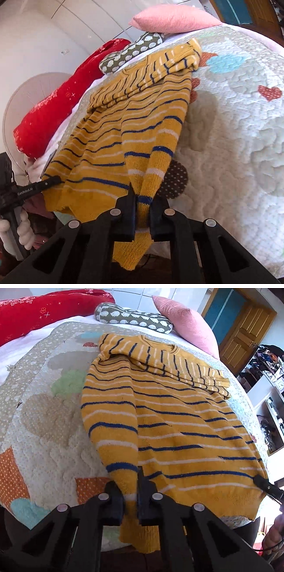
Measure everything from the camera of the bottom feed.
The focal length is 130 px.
[request] Between the yellow sweater seen at (175, 419) and the quilted bedspread seen at (44, 423), what's the distance?
A) 8 in
B) 13 in
[reply] A
[request] Of the two, the quilted bedspread seen at (44, 423) and the yellow sweater seen at (175, 419), which is closest to the camera?
A) the quilted bedspread
B) the yellow sweater
[reply] A
[request] In this photo, does point (83, 359) lie less than 7 in from the point the shot was taken from?
A) Yes
B) No
[reply] B
[request] am i right that point (204, 348) is further from camera than point (236, 406)
A) No
B) Yes
[reply] B
[request] What is the depth value of point (237, 397)?
A) 9 in
B) 16 in
[reply] B
